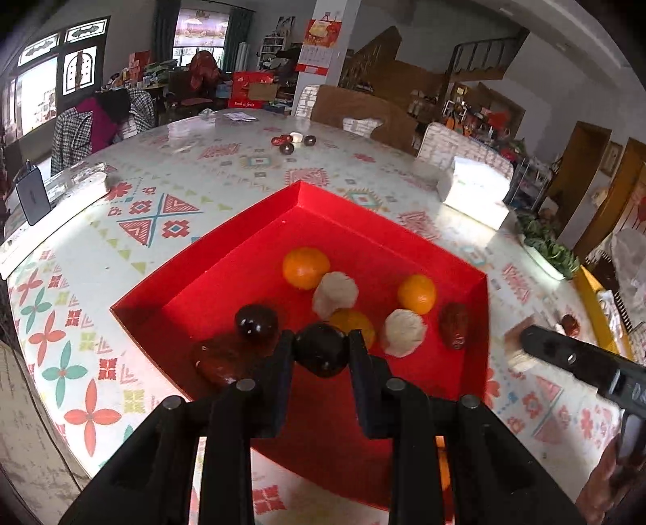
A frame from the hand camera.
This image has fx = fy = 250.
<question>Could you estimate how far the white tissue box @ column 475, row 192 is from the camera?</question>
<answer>It's 37.1 centimeters away.</answer>
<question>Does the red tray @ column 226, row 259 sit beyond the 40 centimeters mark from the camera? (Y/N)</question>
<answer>N</answer>
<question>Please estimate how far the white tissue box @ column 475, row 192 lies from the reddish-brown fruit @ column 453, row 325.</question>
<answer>Approximately 31.7 centimeters.</answer>
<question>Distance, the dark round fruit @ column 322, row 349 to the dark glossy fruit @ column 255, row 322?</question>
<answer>My estimate is 5.8 centimeters.</answer>
